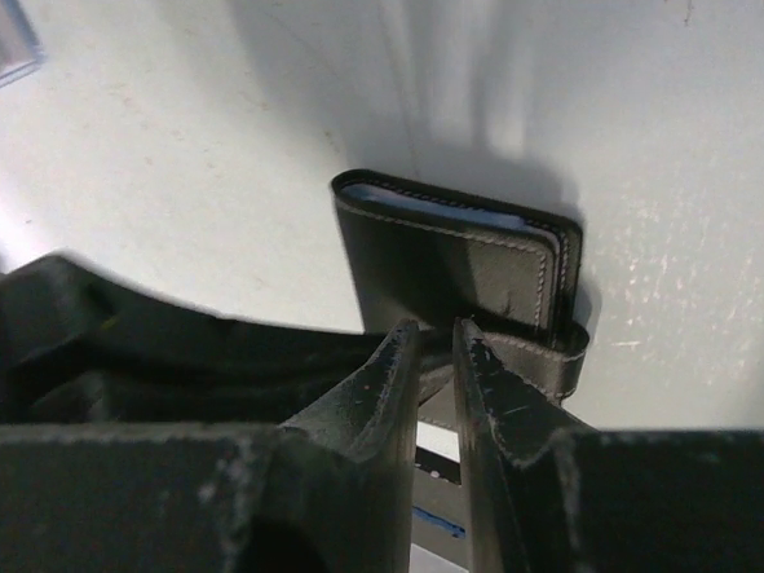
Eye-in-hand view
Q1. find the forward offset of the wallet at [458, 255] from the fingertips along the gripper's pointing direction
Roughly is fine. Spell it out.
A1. One inch.

